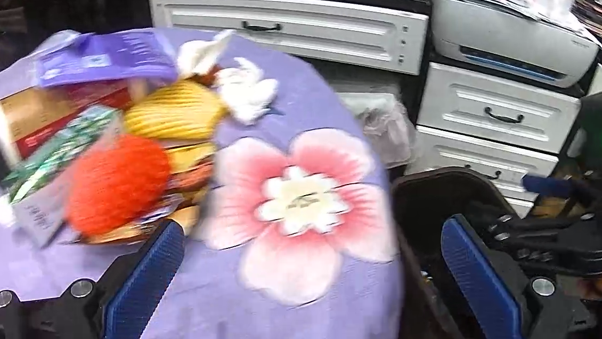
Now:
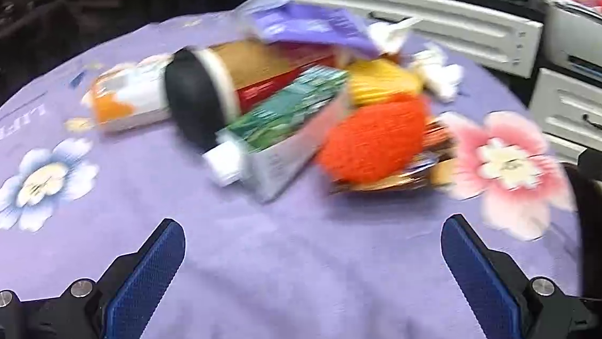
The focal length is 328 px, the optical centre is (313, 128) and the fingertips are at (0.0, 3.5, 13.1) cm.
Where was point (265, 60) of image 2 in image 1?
[46, 106]
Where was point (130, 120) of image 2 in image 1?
out of view
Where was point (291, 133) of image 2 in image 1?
[46, 183]
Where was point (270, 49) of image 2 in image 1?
[53, 94]
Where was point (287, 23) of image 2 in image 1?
[68, 64]
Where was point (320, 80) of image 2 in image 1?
[86, 122]
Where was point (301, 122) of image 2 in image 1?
[55, 170]
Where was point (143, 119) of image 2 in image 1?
out of view
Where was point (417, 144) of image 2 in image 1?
[155, 188]
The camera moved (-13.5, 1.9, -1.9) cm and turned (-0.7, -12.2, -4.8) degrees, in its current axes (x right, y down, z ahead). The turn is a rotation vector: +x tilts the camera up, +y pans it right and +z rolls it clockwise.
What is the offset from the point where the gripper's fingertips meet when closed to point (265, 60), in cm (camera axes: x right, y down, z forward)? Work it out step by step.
Match in image 1: (46, 106)
Lens distortion: too large to triangulate
Depth by eye: about 26.9 cm
Right of the camera = (x - centre x) * depth / focal length = (265 - 313) * 26.9 / 328 = -3.9 cm
Down from the camera = (y - centre y) * depth / focal length = (60 - 128) * 26.9 / 328 = -5.6 cm
From the fingertips = (right, down, depth) - fingertips = (-3.9, -5.6, 26.9) - (0.0, 3.5, 13.1) = (-3.9, -9.1, 13.8) cm
Between the fingers? no
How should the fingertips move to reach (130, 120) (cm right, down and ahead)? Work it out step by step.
Match in image 1: out of view, so can't triangulate
Depth by eye: about 28.5 cm
Right of the camera: about -17.9 cm
Down from the camera: about -0.8 cm
From the fingertips = (right, down, depth) - fingertips = (-17.9, -0.8, 28.5) - (0.0, 3.5, 13.1) = (-17.9, -4.3, 15.4) cm
Between the fingers? no
